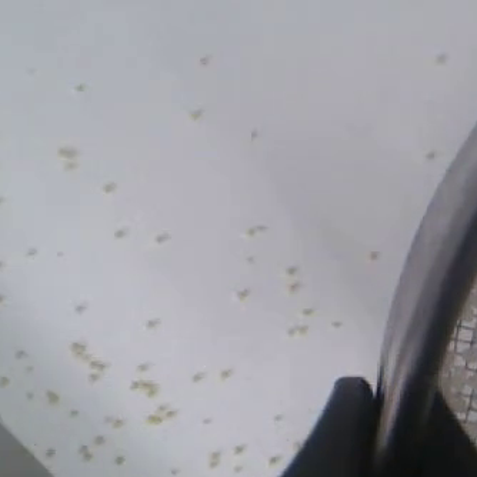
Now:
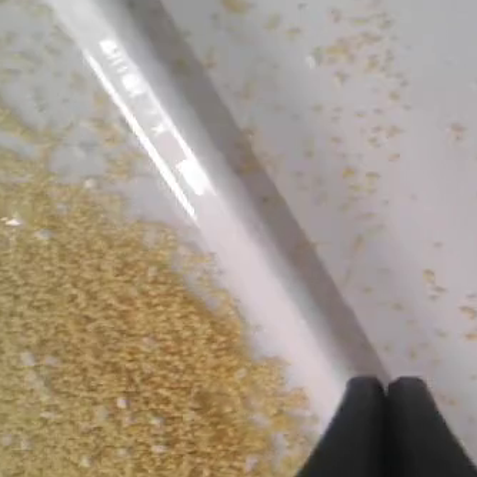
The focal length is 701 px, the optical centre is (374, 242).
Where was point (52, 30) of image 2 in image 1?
out of view
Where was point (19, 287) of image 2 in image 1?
out of view
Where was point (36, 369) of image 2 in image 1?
out of view
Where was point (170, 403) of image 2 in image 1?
out of view
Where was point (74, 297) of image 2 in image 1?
out of view
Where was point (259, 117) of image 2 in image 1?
out of view
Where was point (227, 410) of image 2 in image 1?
out of view
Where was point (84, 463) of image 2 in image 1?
out of view
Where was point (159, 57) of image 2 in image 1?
out of view
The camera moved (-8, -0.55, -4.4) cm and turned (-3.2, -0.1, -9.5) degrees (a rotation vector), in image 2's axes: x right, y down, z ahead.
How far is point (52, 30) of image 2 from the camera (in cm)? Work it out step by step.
In image 1: out of view, so can't triangulate
Depth by eye ≈ 17.9 cm
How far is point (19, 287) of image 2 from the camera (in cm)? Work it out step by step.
In image 1: out of view, so can't triangulate
Depth by eye ≈ 19.2 cm
